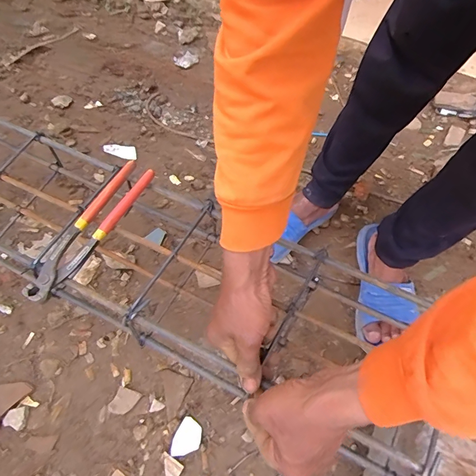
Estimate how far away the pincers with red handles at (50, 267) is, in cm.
48.1
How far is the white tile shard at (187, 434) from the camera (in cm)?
58.8
